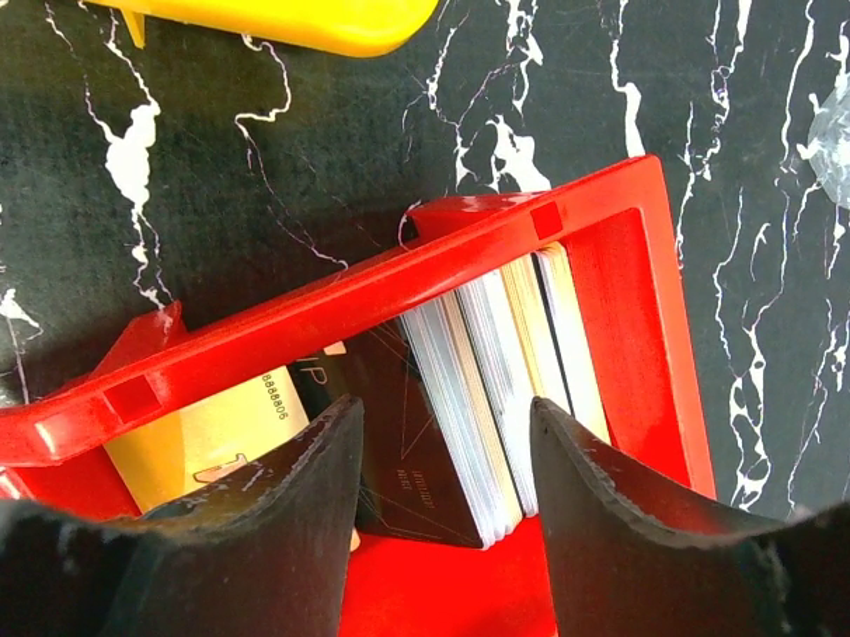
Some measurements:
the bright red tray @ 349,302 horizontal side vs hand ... left
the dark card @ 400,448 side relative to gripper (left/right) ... left
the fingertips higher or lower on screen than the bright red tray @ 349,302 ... lower
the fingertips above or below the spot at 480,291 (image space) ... below
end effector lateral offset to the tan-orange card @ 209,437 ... 0.067 metres left
